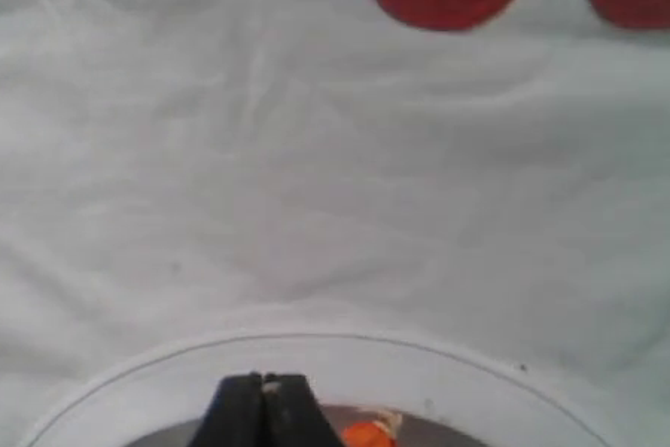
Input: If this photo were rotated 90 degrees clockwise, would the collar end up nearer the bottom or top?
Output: Bottom.
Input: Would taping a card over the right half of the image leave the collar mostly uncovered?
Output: No.
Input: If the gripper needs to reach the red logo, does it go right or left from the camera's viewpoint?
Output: Right.
